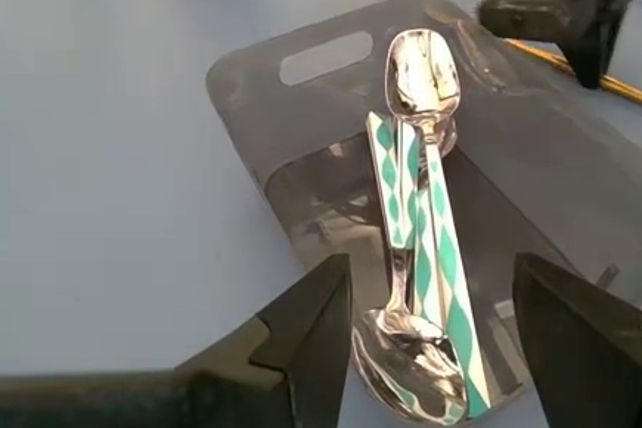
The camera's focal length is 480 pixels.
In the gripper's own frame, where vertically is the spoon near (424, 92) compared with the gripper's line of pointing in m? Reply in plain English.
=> A correction of 0.017 m up.
